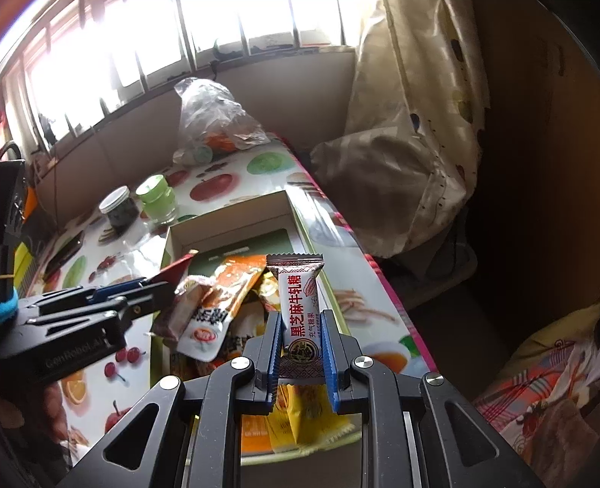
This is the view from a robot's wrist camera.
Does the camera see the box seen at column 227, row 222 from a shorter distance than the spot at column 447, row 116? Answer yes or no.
yes
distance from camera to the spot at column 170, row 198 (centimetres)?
roughly 32.9 cm
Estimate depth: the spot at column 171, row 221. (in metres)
roughly 0.328 m
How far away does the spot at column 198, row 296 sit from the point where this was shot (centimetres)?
roughly 17.4 cm
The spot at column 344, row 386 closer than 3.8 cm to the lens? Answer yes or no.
no
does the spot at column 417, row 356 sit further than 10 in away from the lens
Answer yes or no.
no
